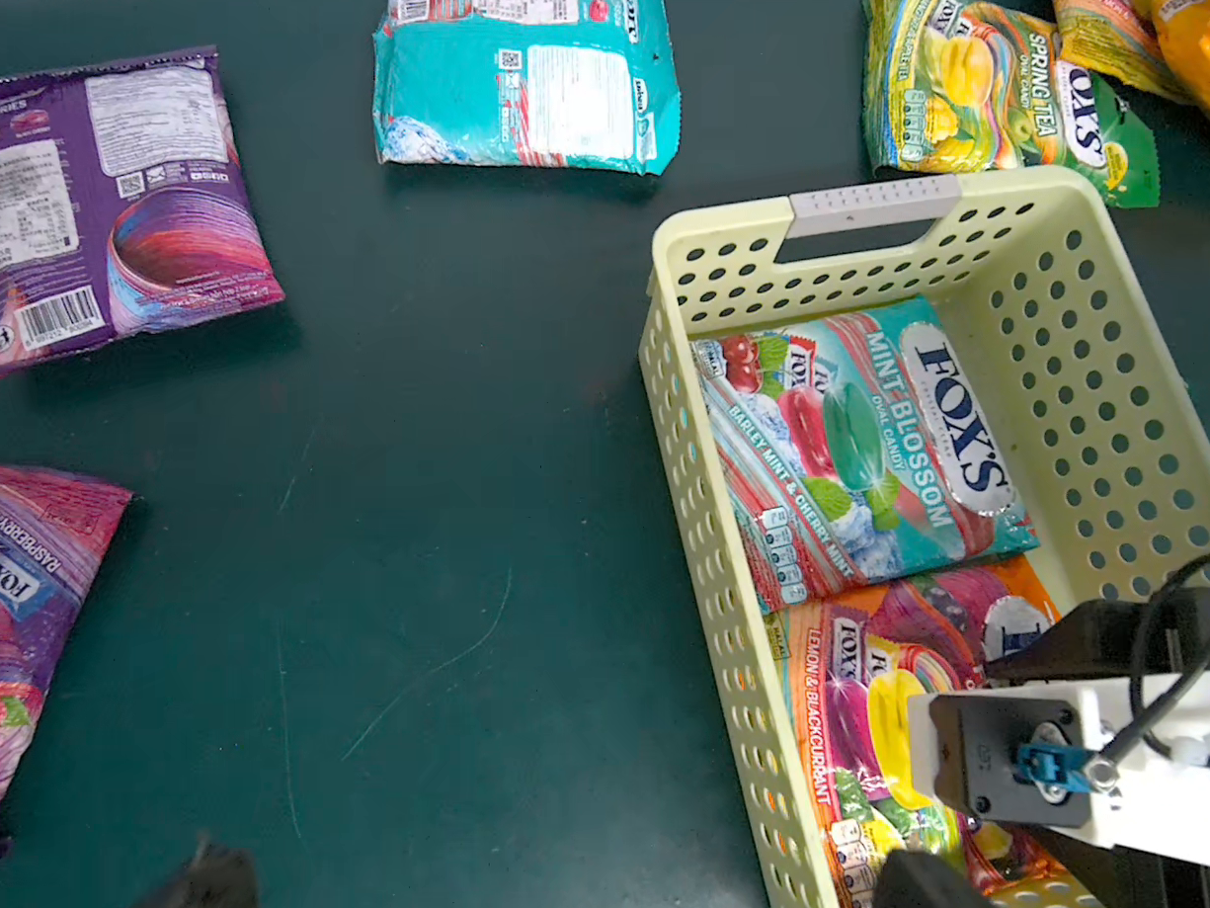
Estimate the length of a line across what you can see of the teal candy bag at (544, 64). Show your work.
Actual span ≈ 16.6 cm
Edge pixels: (375, 64), (672, 64)
Span in the image = 672 − 375 = 297 px
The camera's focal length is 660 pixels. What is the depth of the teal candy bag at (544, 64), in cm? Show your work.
Distance from the camera = focal length × actual span ÷ span in the image = 660 × 16.6 ÷ 297 = 36.9 cm
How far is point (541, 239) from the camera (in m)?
0.36
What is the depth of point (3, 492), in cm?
28.5
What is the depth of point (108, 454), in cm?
31.1
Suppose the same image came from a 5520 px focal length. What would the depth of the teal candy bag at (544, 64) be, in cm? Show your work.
Distance from the camera = focal length × actual span ÷ span in the image = 5520 × 16.6 ÷ 297 = 308.5 cm
